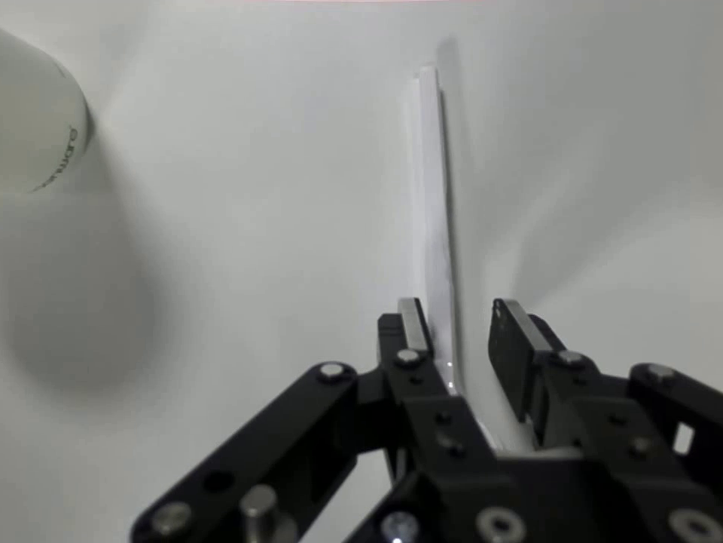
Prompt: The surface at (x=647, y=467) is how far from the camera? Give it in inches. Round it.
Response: The depth is 3in.

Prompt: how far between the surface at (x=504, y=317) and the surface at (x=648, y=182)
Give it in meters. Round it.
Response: About 0.07m apart.

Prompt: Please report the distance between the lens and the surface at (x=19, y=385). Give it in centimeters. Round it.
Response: About 21cm from the camera.

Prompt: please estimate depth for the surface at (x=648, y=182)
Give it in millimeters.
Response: Estimated at 167mm.

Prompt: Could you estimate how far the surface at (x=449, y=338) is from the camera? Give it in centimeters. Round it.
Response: It's roughly 18cm from the lens.

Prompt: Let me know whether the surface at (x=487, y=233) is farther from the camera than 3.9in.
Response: Yes.

